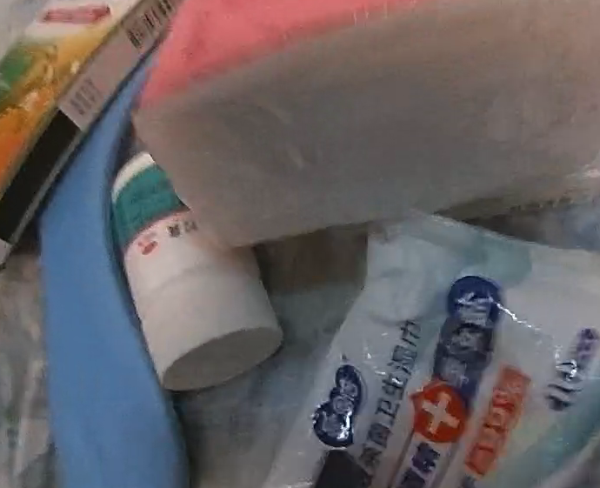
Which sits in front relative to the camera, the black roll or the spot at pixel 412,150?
I can't answer that: there isn't a black roll in the photo.
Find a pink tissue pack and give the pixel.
383,82
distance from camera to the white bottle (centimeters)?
The camera is separated from the white bottle by 12.4 centimetres.
